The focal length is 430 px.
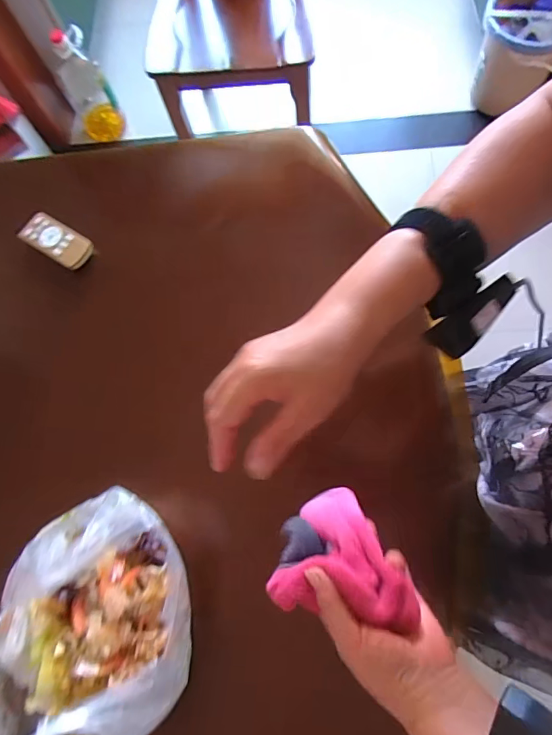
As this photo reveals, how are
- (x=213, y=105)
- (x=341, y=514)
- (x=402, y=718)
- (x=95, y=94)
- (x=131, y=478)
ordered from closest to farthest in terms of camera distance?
(x=402, y=718) < (x=341, y=514) < (x=131, y=478) < (x=95, y=94) < (x=213, y=105)

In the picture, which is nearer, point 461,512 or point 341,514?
point 341,514

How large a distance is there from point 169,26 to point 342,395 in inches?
56.58

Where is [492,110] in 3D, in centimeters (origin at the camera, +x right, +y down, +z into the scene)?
(65.3, -77.3, 131.0)

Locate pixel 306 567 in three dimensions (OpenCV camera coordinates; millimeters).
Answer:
(24, 157, 341)

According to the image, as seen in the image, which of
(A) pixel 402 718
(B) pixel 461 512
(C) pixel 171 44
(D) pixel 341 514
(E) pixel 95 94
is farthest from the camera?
(E) pixel 95 94

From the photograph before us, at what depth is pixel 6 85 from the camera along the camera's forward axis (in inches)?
53.19

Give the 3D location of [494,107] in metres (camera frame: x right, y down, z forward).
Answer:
(0.647, -0.771, 1.289)

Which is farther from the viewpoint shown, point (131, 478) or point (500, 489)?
point (131, 478)

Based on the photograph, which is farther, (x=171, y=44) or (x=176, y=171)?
(x=171, y=44)

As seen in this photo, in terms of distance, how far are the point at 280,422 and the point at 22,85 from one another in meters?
1.637

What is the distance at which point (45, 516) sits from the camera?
1.848 feet

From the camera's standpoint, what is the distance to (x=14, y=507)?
0.558 metres

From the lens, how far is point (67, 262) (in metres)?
0.610

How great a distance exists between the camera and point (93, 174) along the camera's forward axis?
2.044 ft

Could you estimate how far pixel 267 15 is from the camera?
1.119 meters

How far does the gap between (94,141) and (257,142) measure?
121.0 cm

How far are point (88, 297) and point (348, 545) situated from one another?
1.596ft

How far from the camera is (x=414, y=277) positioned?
0.924 feet

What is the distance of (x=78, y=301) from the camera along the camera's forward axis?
24.16 inches

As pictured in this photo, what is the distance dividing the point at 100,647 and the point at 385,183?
1.542 m

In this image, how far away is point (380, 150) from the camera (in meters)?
1.447

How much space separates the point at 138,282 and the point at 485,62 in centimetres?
125.3
